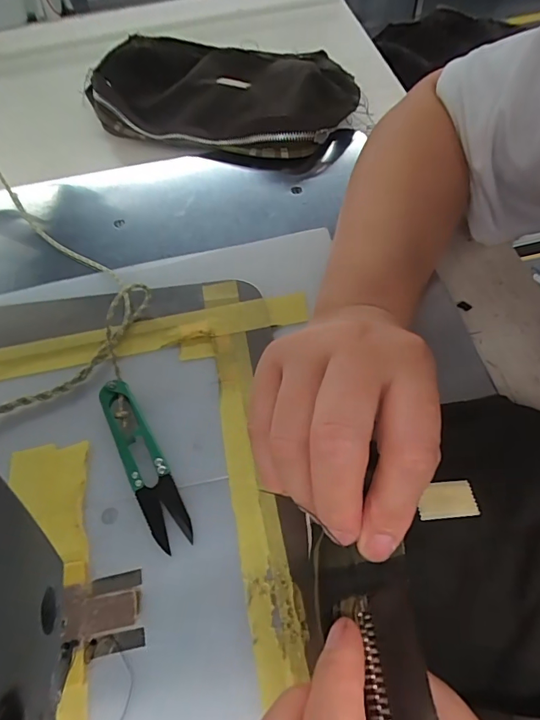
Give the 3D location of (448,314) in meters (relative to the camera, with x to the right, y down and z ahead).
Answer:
(0.125, -0.032, 0.305)

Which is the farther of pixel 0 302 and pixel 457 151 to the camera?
pixel 0 302

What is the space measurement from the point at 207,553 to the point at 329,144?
0.340m

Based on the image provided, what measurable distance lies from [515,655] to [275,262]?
0.266 metres

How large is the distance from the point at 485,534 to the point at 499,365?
0.113 m

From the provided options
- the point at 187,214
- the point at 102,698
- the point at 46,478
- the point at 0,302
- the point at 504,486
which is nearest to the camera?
the point at 102,698

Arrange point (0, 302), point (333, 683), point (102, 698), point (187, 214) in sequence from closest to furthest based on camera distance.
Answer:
point (333, 683) → point (102, 698) → point (0, 302) → point (187, 214)

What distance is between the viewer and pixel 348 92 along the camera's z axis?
0.401m

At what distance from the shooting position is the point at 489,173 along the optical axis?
0.903ft

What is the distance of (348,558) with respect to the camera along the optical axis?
155 millimetres

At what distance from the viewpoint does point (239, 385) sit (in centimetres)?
27.4

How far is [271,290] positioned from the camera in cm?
30.9

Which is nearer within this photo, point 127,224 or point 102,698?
point 102,698

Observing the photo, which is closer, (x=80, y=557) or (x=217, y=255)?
(x=80, y=557)

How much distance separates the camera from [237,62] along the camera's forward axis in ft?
1.534

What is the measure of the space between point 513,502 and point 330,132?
1.041ft

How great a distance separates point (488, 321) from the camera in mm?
302

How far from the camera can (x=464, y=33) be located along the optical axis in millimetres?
666

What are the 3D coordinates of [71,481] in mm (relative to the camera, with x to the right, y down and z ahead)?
(-115, 71, 253)

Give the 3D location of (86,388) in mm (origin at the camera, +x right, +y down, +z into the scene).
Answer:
(-118, 19, 280)

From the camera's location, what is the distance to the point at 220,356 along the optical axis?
28.6cm

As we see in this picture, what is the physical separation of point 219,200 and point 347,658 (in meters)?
0.324

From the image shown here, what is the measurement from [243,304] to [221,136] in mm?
197
